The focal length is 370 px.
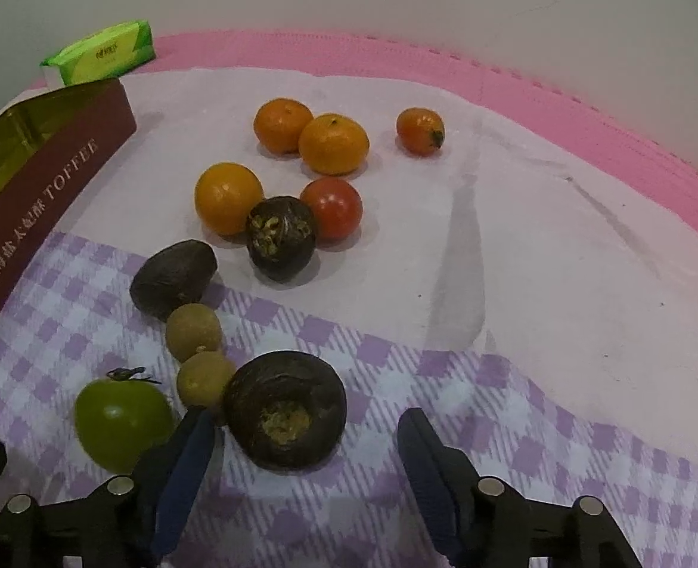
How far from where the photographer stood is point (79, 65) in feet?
0.933

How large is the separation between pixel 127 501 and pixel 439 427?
0.341 ft

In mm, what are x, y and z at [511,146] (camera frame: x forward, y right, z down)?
(243, 123, -104)

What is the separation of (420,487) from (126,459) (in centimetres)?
9.3

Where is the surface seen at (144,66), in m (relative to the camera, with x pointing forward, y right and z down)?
(0.357, -0.248, -0.288)

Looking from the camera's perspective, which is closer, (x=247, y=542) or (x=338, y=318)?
(x=247, y=542)

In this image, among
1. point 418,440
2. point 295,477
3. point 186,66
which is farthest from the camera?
point 186,66

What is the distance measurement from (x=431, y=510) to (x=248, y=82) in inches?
13.67

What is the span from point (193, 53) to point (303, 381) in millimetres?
447

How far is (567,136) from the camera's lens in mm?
287

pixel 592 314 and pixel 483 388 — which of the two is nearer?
pixel 483 388

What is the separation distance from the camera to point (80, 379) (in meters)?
0.127

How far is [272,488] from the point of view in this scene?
4.40 inches

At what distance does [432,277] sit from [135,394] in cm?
13.5

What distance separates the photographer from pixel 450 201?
0.205 meters

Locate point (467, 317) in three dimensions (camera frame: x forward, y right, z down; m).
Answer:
(0.158, 0.053, 0.014)

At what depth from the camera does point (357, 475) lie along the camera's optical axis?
0.117 m

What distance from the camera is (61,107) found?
0.237 m

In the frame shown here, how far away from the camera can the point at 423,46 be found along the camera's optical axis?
14.71 inches

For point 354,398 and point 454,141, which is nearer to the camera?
point 354,398

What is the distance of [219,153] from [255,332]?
0.464 feet

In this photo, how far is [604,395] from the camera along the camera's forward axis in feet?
0.462

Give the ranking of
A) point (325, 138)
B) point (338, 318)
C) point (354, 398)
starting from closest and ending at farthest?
1. point (354, 398)
2. point (338, 318)
3. point (325, 138)
